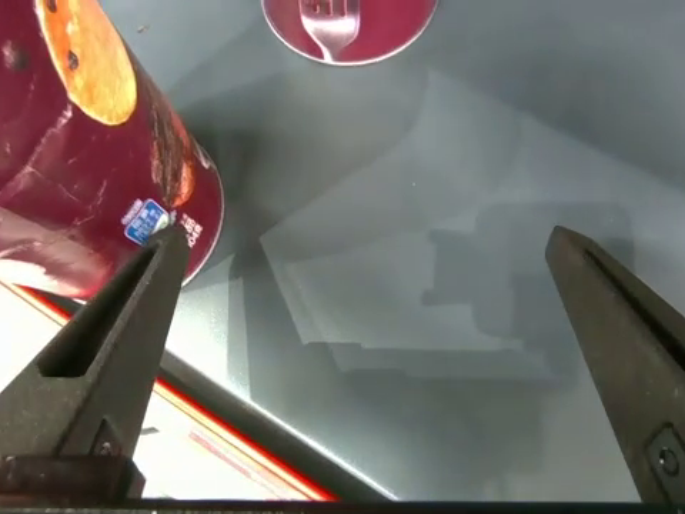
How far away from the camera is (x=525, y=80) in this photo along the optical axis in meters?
0.17

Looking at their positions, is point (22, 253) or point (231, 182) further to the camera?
point (231, 182)

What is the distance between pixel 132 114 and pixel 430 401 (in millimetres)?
109

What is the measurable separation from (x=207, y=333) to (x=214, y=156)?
0.06m

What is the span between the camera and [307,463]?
0.448 feet

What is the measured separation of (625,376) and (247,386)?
3.88 inches

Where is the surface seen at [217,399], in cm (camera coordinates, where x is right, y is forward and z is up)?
(-3.9, 14.2, -4.4)

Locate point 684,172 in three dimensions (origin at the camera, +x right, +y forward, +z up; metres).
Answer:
(0.115, 0.160, 0.029)

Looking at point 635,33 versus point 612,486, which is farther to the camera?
point 635,33

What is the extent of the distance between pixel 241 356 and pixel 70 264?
5.6 centimetres

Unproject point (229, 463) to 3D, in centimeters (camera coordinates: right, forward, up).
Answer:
(-3.4, 13.9, -6.2)

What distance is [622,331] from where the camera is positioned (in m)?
0.09

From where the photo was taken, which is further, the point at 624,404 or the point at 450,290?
the point at 450,290

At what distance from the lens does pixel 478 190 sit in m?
0.16

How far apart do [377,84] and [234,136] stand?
0.176 ft

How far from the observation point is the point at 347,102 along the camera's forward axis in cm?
16.5

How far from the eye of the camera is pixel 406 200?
155mm

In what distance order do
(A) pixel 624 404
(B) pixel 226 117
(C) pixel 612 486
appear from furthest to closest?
(B) pixel 226 117 → (C) pixel 612 486 → (A) pixel 624 404

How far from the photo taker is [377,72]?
6.61 inches

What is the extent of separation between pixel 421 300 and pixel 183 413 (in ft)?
0.27

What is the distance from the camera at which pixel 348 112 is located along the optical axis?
0.16 meters

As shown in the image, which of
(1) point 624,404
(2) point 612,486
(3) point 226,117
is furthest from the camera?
(3) point 226,117

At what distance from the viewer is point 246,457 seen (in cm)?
13.9
